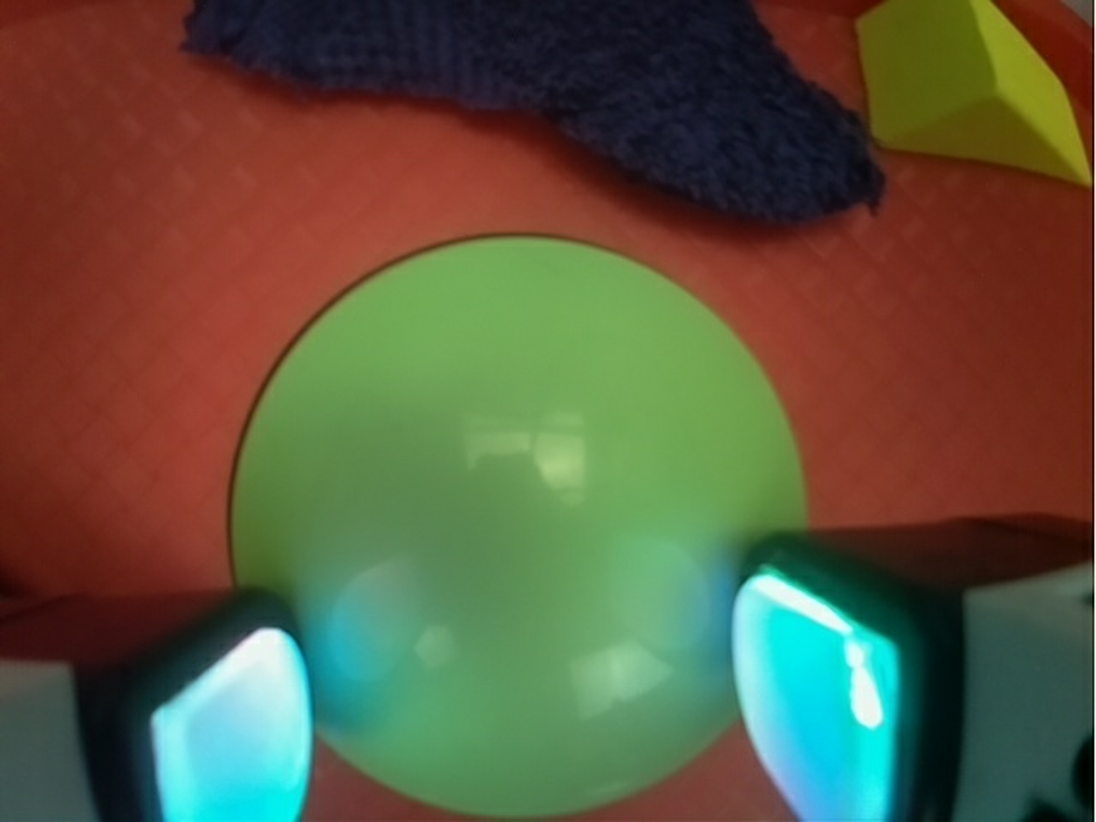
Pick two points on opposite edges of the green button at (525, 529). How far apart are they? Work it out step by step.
Actual span ≈ 6.1 cm
Endpoints: (247, 430), (729, 602)
Span in the image = √((729 − 247)² + (602 − 430)²) = 512 px
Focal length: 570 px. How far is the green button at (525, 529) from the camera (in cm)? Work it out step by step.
Depth = focal length × actual span / span in the image = 570 × 6.1 / 512 = 6.8 cm
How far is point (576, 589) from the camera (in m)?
0.065
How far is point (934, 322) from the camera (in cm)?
10.6
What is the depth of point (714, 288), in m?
0.103
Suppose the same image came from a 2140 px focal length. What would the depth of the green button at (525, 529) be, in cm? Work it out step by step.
Depth = focal length × actual span / span in the image = 2140 × 6.1 / 512 = 25.5 cm
